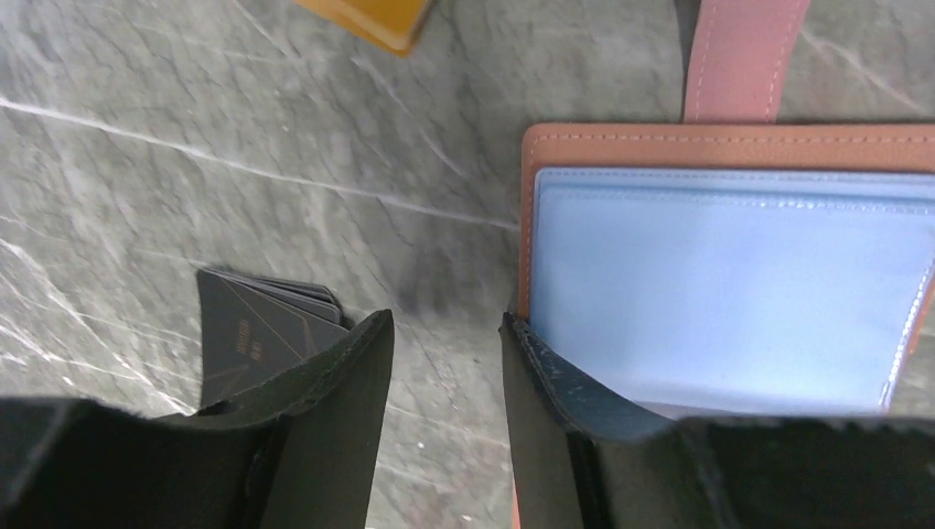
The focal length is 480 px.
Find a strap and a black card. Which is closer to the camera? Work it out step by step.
Strap: at (748, 28), depth ~ 11.2 cm
Black card: at (267, 325), depth ~ 16.9 cm
Depths: 11.2 < 16.9
Closer to the camera: strap
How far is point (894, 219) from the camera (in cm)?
11.5
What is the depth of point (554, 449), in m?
0.062
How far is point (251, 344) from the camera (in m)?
0.174
